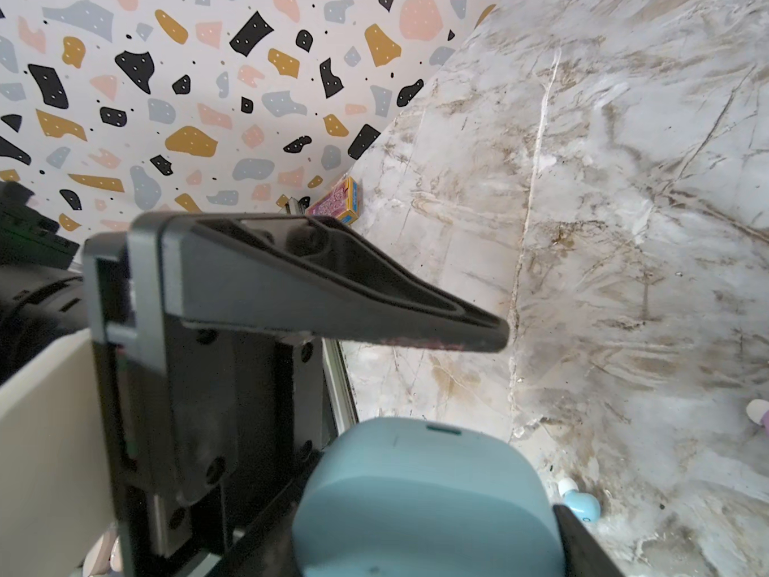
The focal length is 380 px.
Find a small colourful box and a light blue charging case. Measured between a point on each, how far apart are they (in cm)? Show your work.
Small colourful box: at (336, 203), depth ≈ 50.9 cm
Light blue charging case: at (426, 535), depth ≈ 7.9 cm
Difference in the image plane ≈ 21.2 cm
Depth difference = 50.9 - 7.9 = 43.0 cm
Total distance = √(difference in the image plane² + depth difference²) = √(21.2² + 43.0²) = 47.9 cm
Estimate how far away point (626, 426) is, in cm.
23.9
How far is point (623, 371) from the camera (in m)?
0.251
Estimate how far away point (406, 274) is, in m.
0.121
